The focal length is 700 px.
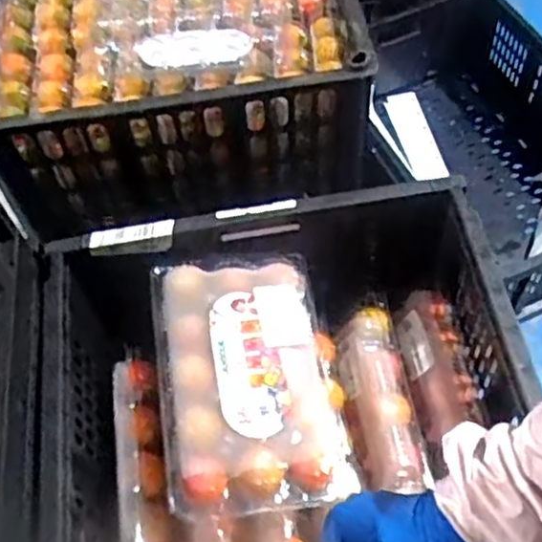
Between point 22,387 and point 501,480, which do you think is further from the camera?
point 22,387

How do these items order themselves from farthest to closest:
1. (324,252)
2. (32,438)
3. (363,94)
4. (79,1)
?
(79,1) > (363,94) > (324,252) > (32,438)

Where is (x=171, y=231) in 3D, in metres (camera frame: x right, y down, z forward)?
(-0.091, -0.036, 0.643)

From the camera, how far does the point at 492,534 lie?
0.421 meters

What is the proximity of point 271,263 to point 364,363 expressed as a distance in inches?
5.17

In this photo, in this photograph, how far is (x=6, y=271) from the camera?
571 millimetres

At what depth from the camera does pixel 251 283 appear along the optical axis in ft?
2.150

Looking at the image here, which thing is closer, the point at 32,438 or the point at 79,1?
the point at 32,438

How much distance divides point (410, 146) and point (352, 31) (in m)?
0.639

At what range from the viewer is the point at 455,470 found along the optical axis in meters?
0.435

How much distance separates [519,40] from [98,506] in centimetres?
104.1

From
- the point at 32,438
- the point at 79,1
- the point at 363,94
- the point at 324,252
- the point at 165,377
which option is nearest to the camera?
the point at 32,438

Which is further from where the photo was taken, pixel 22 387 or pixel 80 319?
pixel 80 319

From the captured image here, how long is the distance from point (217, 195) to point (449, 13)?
2.181 ft

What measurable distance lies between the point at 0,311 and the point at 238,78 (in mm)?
393

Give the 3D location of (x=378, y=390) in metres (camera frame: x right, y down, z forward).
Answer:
(0.099, 0.111, 0.651)

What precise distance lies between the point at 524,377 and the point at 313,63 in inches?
17.96

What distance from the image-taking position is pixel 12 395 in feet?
1.790

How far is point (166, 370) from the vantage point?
0.617 m

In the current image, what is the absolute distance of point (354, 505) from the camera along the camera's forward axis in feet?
1.625

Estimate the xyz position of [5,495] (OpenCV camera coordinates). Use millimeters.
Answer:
(-187, 158, 499)

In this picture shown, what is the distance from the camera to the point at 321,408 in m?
0.616

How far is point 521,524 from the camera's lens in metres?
0.413
